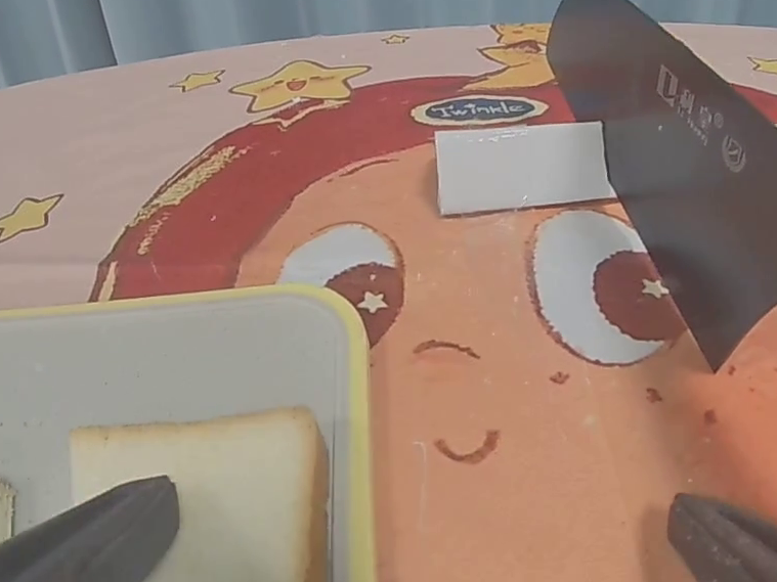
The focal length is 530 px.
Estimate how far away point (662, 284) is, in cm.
14.9
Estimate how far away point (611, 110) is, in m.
0.164
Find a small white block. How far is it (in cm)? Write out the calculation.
Position in the image: (534, 165)
Edge pixels: (522, 126), (527, 208)
Apparent size = √((527 − 522)² + (208 − 126)²) = 82 px
Actual size ≈ 2.8 cm
Distance = focal length × actual size ÷ apparent size = 530 × 2.8 ÷ 82 = 18.1 cm
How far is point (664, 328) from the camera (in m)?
0.136
